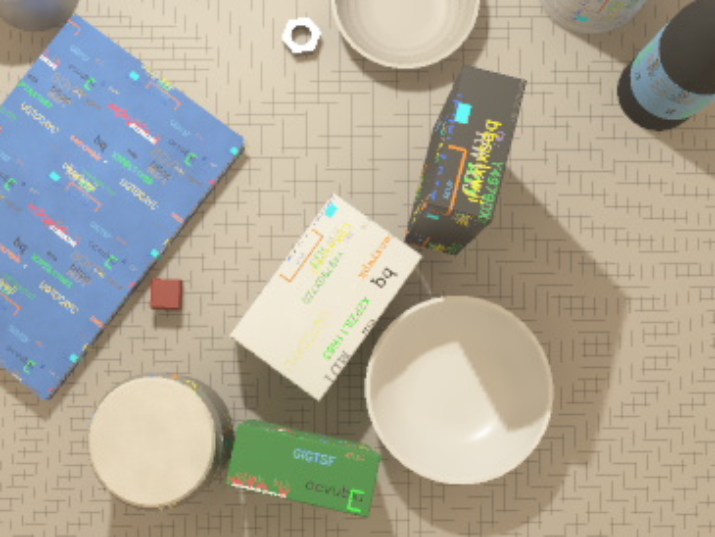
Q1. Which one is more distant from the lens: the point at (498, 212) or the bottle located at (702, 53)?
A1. The point at (498, 212)

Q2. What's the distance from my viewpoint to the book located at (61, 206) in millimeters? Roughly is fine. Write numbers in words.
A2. Nine hundred twenty-nine millimetres

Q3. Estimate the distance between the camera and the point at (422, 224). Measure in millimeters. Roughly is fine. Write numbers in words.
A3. Eight hundred fifty-one millimetres

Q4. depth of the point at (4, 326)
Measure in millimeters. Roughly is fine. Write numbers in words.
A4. Nine hundred nineteen millimetres

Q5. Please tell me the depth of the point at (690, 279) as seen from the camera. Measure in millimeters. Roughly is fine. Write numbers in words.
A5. Nine hundred sixty-three millimetres

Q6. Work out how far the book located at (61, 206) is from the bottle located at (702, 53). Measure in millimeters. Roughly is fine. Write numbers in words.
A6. Four hundred sixty millimetres

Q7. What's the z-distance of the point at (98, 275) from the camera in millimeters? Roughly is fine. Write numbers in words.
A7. Nine hundred twenty-five millimetres

